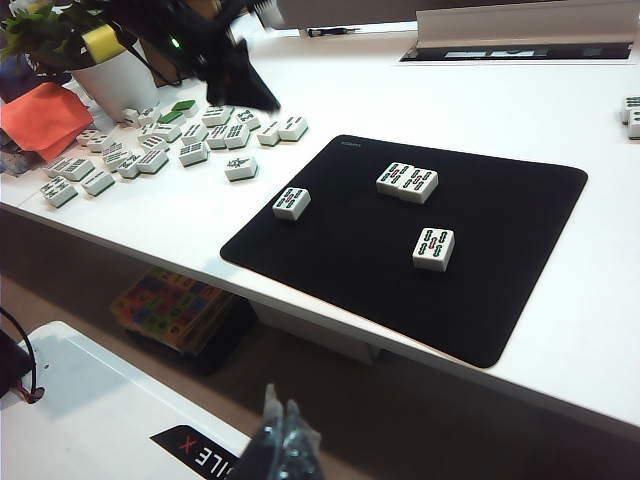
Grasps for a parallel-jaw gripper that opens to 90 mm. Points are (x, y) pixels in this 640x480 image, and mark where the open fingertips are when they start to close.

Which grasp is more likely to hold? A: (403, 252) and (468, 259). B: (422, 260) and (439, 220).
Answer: A

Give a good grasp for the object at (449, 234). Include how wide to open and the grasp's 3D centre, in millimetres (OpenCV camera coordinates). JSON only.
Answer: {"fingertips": [[410, 250], [461, 258]], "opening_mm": 56, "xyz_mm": [117, 17, 486]}

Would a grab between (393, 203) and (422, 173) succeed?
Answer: Yes

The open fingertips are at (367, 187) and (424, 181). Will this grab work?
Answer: No

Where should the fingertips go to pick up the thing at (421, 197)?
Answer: [[371, 194], [436, 198]]

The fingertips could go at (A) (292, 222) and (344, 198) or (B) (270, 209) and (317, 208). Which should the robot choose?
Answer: B

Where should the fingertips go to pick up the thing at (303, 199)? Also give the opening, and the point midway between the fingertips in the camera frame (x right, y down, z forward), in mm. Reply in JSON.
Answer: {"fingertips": [[269, 214], [317, 203]], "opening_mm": 68, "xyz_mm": [-43, -40, 610]}

